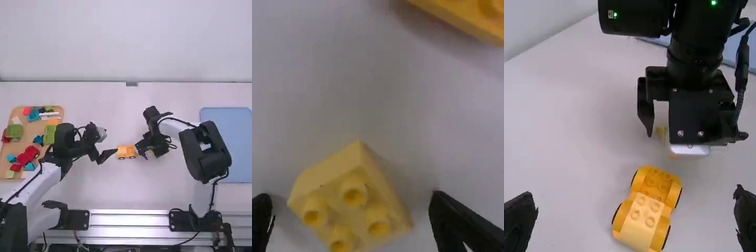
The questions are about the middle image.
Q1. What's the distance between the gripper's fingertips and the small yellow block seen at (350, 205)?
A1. 2.5 centimetres

